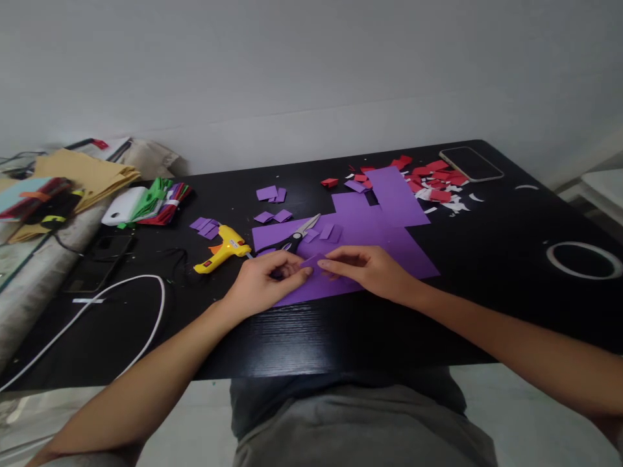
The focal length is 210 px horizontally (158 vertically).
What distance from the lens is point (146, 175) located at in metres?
0.607

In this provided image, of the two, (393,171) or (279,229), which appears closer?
(279,229)

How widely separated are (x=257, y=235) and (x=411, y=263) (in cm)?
29.3

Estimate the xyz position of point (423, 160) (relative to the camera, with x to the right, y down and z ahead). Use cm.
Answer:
(27.5, -24.0, 52.2)

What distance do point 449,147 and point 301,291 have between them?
0.587m

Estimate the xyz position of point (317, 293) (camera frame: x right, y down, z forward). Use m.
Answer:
(0.010, 0.127, 0.332)

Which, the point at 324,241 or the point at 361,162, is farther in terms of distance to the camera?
the point at 361,162

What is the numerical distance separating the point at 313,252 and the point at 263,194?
0.230 meters

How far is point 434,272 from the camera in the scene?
1.166 ft

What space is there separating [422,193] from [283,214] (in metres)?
0.307

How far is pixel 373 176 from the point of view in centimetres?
49.4

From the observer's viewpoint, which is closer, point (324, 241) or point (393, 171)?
point (324, 241)

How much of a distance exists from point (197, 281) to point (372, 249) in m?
0.322

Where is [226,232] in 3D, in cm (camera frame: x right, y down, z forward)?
(-17.3, -0.2, 41.1)

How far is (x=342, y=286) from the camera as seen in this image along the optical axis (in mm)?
329

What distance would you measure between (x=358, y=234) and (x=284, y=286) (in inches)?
8.22

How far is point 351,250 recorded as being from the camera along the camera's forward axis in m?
0.293

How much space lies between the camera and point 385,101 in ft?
2.580

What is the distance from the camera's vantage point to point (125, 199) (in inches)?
19.67

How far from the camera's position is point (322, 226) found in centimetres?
42.0

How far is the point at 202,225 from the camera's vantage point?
17.16 inches
